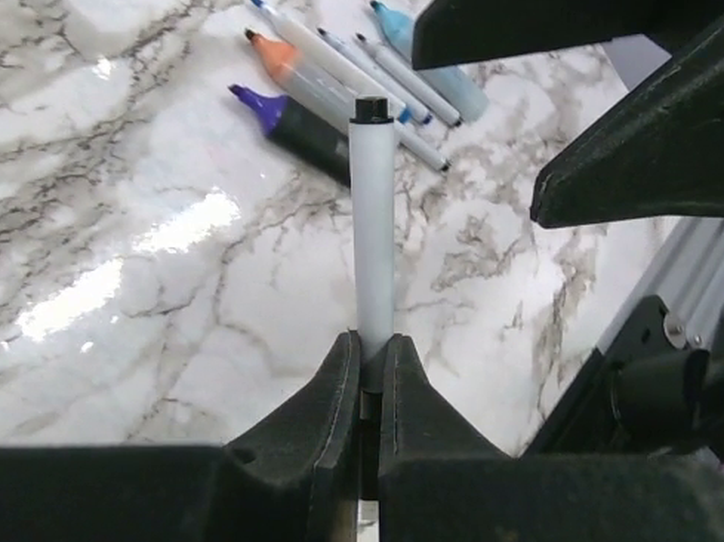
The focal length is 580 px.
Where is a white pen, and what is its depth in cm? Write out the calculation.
Position in the image: (381, 52)
Edge pixels: (360, 34), (459, 123)
Apparent size = sqrt((459 - 360)^2 + (123 - 34)^2) = 133 px
Actual size ≈ 8.5 cm
Distance = focal length * actual size / apparent size = 580 * 8.5 / 133 = 37.1 cm
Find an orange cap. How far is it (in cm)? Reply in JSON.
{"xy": [279, 57], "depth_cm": 31.1}
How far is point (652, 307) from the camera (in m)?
0.461
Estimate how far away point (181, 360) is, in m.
0.255
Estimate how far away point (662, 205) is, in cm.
11.4
